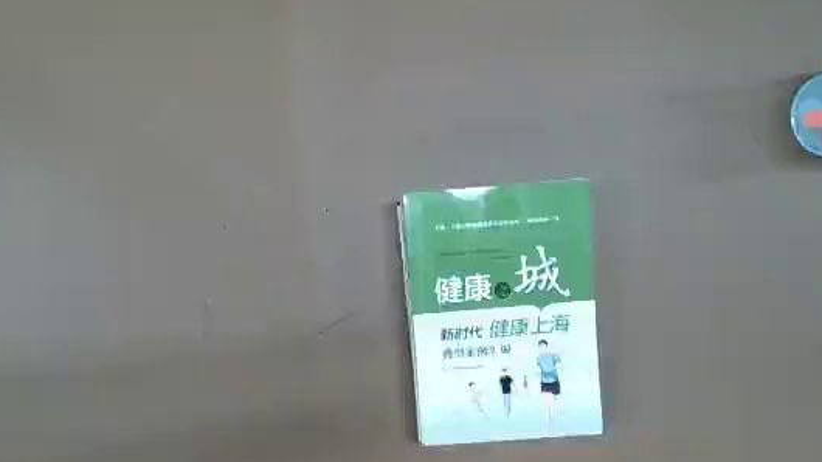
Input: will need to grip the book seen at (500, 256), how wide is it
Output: about 17.5 centimetres
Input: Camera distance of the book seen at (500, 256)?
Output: about 55.8 centimetres
